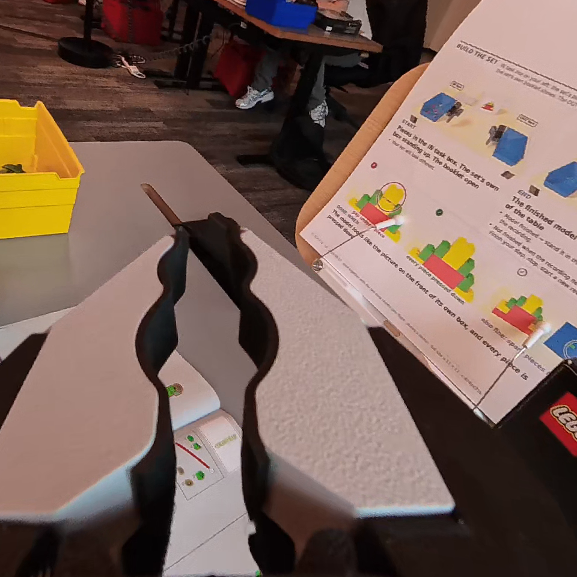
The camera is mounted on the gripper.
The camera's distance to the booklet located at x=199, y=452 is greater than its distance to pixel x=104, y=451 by 38.1 cm.
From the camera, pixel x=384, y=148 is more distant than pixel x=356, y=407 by 42.3 cm.
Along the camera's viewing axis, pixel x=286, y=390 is 8.3 cm out.
